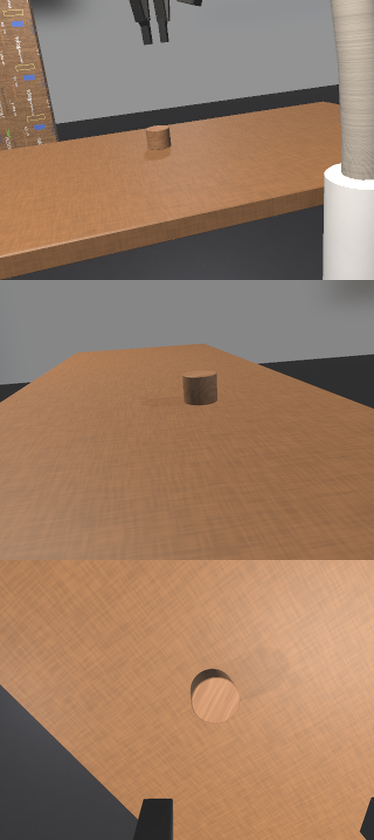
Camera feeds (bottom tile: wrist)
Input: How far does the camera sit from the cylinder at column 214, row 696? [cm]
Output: 24.6 centimetres
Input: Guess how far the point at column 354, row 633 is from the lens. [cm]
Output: 26.6 centimetres
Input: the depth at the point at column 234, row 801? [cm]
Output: 33.9 centimetres
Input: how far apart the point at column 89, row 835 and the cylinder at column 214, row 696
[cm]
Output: 135.9 centimetres
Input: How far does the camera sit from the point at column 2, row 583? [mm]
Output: 248 millimetres
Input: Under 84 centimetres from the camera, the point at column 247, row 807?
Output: yes
